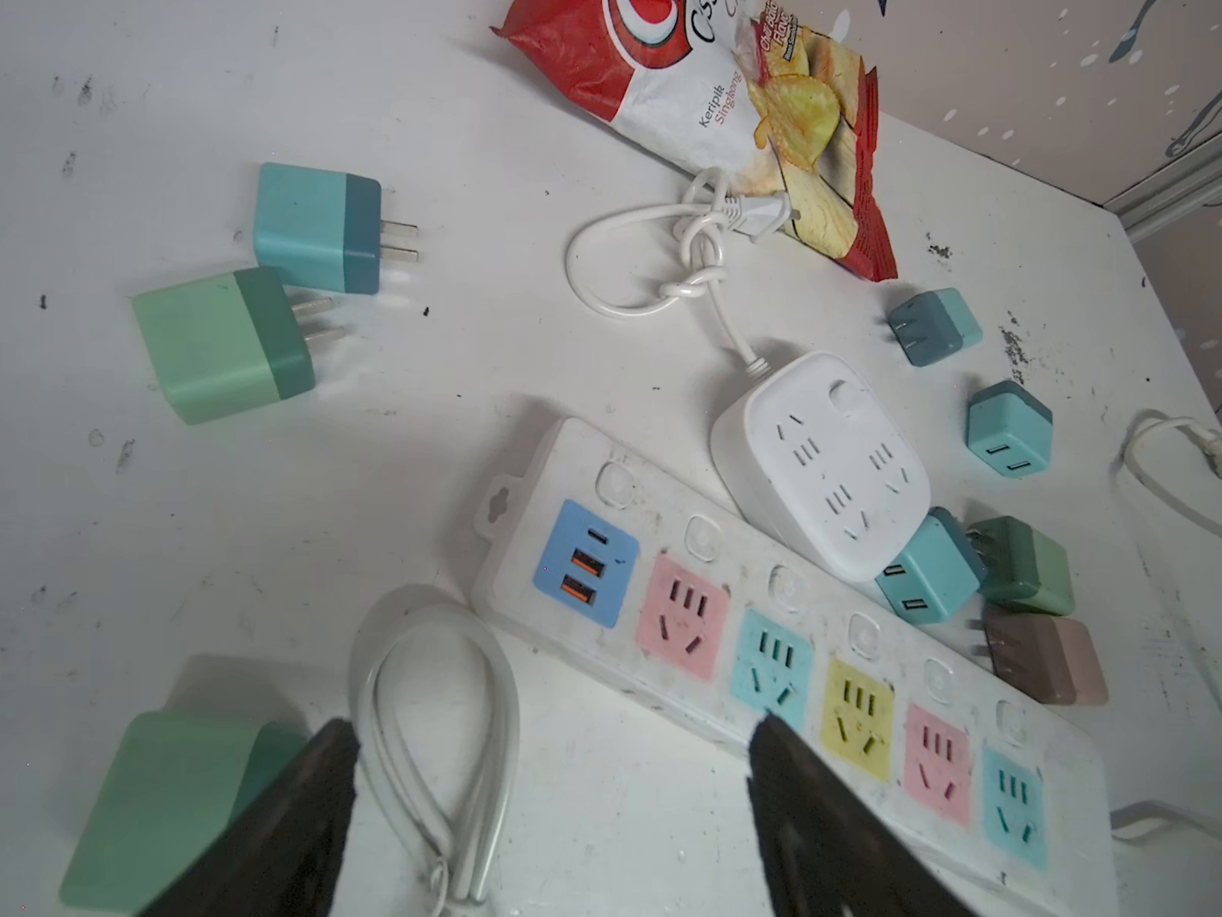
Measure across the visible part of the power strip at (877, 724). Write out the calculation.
Physical size ≈ 31.4 cm
Edge pixels: (487, 490), (1113, 866)
Apparent size = √((1113 − 487)² + (866 − 490)²) = 730 px
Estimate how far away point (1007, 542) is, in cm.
28.6
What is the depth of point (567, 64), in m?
0.276
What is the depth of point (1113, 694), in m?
0.309
